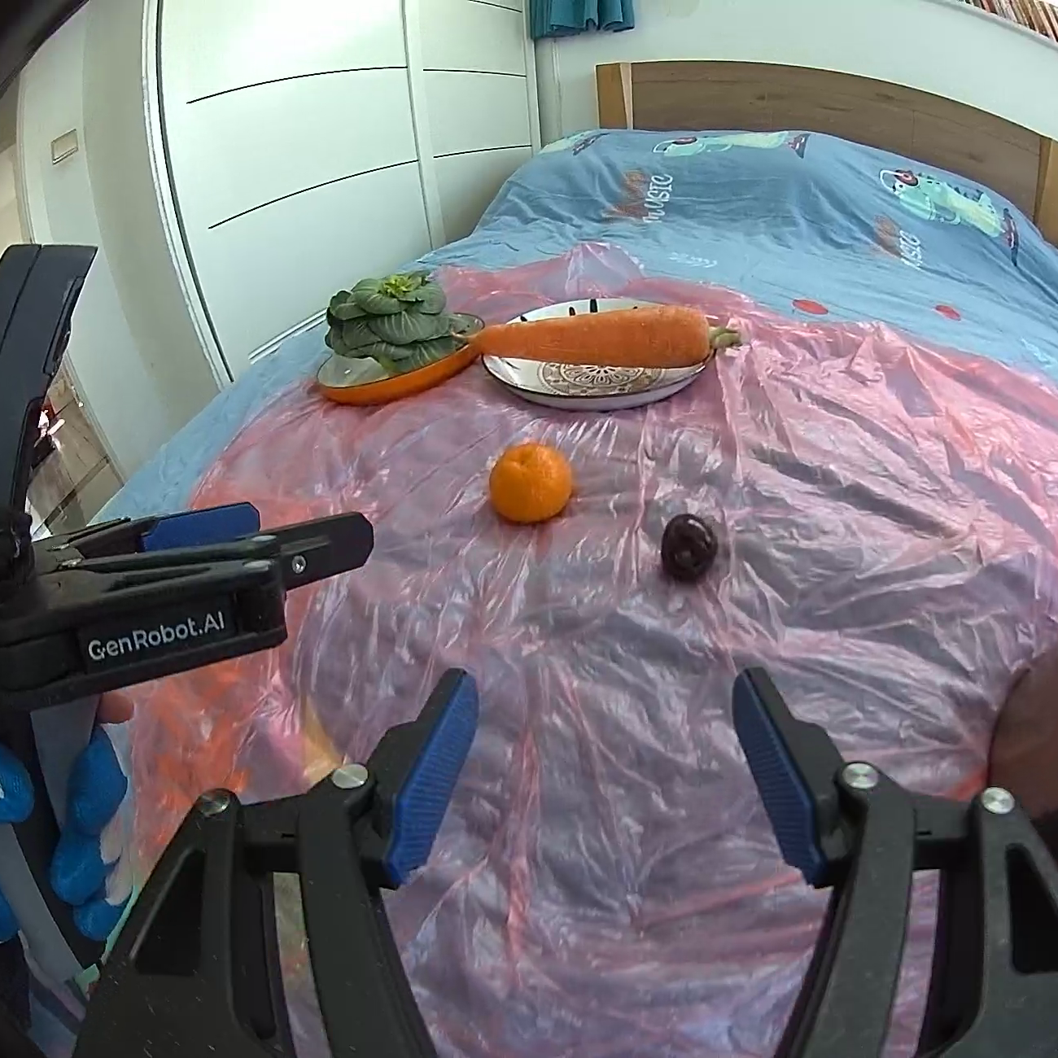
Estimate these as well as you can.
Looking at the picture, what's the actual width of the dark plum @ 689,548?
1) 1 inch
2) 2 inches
1) 1 inch
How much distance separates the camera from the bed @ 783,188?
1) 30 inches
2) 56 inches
1) 30 inches
